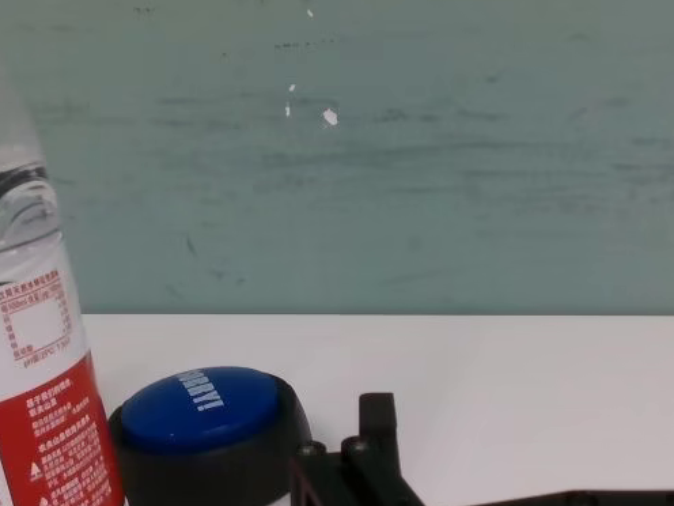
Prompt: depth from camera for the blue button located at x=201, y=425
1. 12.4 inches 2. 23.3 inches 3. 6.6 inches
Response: 1. 12.4 inches

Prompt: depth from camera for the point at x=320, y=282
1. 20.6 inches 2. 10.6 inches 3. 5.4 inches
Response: 1. 20.6 inches

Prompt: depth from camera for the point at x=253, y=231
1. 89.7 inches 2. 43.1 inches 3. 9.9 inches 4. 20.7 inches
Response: 4. 20.7 inches

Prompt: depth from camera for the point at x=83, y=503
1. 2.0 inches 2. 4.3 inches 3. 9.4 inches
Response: 3. 9.4 inches

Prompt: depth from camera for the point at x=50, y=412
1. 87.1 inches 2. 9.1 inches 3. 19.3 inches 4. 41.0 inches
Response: 2. 9.1 inches

